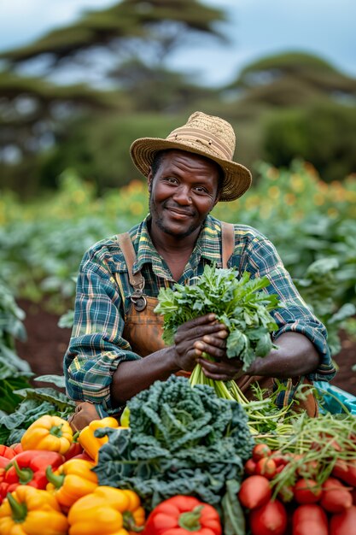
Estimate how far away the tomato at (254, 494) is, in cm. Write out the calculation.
Opposite edges: (254, 475), (254, 509)
Physical size ≈ 10.3 cm
Size in the image = 509 - 475 = 34 px
Focal length ≈ 720 px
Distance from the camera = focal length · physical size / size in the image = 720 · 10.3 / 34 = 218.1 cm
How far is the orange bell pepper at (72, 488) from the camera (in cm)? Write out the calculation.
Opposite edges: (51, 492), (91, 461)
Physical size ≈ 16.5 cm
Size in the image = √((91 - 51)² + (492 - 461)²) = 51 px
Distance from the camera = focal length · physical size / size in the image = 720 · 16.5 / 51 = 232.9 cm
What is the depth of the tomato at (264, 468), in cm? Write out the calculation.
Opposite edges: (266, 457), (266, 477)
Physical size ≈ 6.4 cm
Size in the image = 477 - 457 = 20 px
Distance from the camera = focal length · physical size / size in the image = 720 · 6.4 / 20 = 230.4 cm
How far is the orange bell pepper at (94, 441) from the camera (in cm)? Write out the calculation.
Opposite edges: (114, 418), (89, 457)
Physical size ≈ 16.6 cm
Size in the image = √((114 - 89)² + (457 - 418)²) = 46 px
Distance from the camera = focal length · physical size / size in the image = 720 · 16.6 / 46 = 259.8 cm
